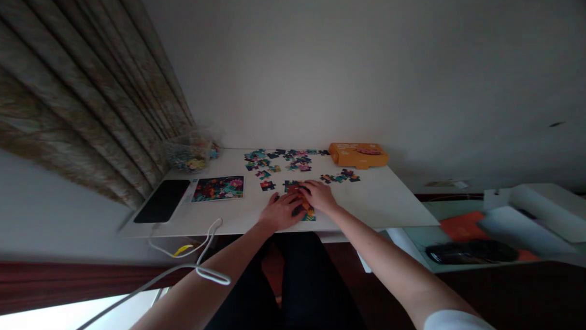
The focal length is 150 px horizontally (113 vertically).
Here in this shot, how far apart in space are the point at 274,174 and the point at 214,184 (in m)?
0.22

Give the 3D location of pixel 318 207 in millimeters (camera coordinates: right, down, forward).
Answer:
(74, 163, 442)

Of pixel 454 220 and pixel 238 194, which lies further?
pixel 454 220

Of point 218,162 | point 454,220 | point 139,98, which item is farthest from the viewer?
point 454,220

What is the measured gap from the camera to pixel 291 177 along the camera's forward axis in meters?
0.58

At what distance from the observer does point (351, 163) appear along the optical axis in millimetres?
653

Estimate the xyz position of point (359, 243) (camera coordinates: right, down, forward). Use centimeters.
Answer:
(14.5, 22.7, 33.8)

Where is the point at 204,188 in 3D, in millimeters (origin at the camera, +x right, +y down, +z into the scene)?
(-302, 104, 501)

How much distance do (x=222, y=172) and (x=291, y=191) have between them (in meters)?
0.28

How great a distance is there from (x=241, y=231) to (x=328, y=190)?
29.7cm

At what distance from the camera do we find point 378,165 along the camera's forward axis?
0.67 metres

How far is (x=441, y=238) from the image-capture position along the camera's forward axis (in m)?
0.70

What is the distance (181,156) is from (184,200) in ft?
0.63

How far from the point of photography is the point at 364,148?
688 millimetres

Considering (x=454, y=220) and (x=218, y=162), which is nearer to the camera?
(x=218, y=162)

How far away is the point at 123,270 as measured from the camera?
44.1cm

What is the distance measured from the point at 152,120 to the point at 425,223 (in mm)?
949

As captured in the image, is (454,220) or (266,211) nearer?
(266,211)

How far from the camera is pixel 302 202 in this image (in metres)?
0.49

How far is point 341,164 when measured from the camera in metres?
0.65

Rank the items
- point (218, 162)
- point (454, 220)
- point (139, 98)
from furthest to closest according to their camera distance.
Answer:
point (454, 220) > point (218, 162) > point (139, 98)

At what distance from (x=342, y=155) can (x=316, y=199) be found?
0.30m

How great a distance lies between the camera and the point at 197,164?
534 mm
